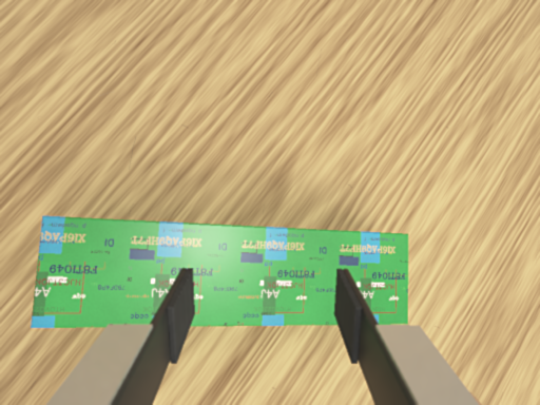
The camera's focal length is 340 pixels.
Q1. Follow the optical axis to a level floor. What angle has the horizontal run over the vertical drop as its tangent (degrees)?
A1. 13

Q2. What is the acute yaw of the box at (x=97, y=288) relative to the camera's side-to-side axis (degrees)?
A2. 3

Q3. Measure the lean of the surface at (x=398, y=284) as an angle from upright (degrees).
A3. 90

